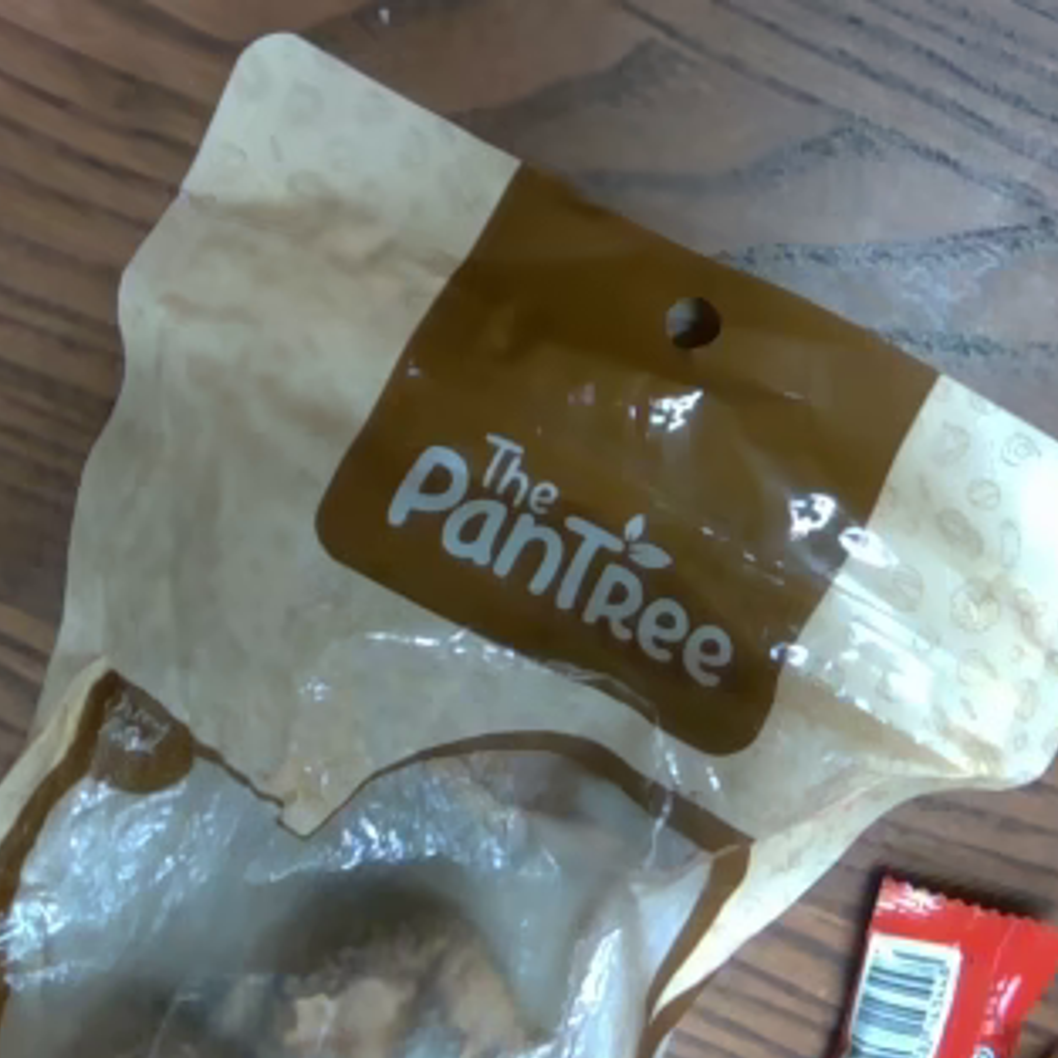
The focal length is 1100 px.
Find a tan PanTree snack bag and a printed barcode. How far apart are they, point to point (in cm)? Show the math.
Tan PanTree snack bag: at (586, 579), depth ≈ 15.4 cm
Printed barcode: at (907, 978), depth ≈ 18.9 cm
Difference in the image plane ≈ 8.9 cm
Depth difference = 18.9 − 15.4 = 3.5 cm
Total distance = √(difference in the image plane² + depth difference²) = √(8.9² + 3.5²) = 9.6 cm
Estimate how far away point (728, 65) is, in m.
0.159
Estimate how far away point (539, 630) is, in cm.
15.3
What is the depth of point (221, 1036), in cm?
18.1
